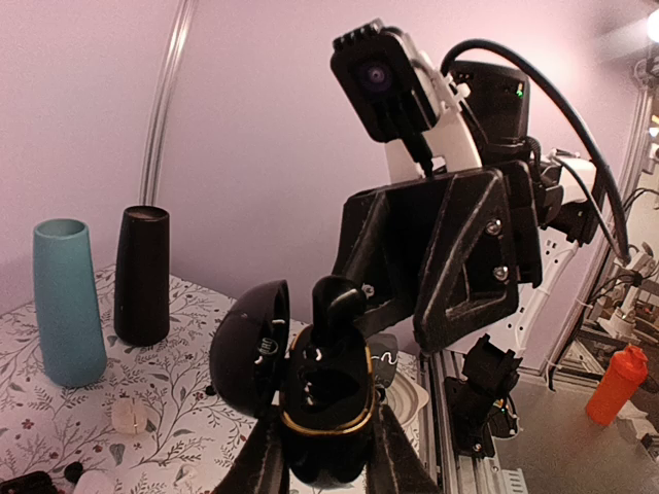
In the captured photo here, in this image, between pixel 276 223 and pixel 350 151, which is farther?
pixel 276 223

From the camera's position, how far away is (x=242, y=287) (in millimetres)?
785

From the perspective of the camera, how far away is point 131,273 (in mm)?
459

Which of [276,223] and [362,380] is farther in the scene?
[276,223]

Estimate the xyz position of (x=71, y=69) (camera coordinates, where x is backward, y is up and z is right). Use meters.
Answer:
(-0.444, 0.297, -0.439)

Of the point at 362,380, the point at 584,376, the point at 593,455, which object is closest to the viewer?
the point at 362,380

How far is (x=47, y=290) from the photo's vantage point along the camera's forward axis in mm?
316

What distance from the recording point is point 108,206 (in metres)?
0.656

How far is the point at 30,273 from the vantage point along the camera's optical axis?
474 millimetres

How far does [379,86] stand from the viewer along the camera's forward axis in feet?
0.458

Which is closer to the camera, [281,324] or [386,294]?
[281,324]

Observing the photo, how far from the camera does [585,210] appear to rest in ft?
1.302

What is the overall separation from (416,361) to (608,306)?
0.953 metres

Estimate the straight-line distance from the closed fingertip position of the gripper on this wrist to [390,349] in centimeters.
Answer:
43.7

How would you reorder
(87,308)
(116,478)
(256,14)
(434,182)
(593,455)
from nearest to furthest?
(434,182)
(116,478)
(87,308)
(593,455)
(256,14)

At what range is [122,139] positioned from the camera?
63.8 cm

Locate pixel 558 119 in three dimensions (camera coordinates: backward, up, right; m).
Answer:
(-0.559, 0.240, 0.457)

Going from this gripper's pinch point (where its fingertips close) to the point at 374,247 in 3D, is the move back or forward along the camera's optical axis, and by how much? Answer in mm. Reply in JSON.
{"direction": "forward", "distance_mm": 59}

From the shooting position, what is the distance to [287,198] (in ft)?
2.342

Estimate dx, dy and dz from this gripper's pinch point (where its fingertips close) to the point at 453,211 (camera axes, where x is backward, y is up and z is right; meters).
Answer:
(-0.031, 0.063, 0.047)

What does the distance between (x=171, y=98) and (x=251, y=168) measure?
0.887ft

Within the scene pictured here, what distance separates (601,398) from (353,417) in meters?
0.775

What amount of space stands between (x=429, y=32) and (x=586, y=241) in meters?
0.470

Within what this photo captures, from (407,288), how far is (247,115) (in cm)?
62.8

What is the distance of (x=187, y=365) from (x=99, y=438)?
0.194m

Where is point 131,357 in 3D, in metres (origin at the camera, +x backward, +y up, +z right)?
(-0.463, -0.178, -0.300)

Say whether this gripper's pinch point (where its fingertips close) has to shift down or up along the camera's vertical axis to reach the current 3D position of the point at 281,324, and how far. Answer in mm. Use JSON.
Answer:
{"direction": "up", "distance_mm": 29}
